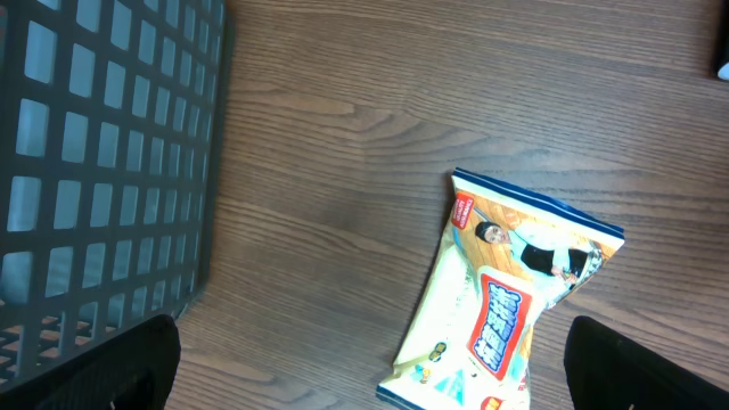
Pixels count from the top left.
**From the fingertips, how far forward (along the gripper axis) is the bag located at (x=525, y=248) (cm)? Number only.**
17.7

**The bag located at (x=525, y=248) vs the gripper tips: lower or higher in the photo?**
higher

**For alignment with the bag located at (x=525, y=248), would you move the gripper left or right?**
right

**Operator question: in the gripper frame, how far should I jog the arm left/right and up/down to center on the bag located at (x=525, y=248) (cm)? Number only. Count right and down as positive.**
12.7, 8.7

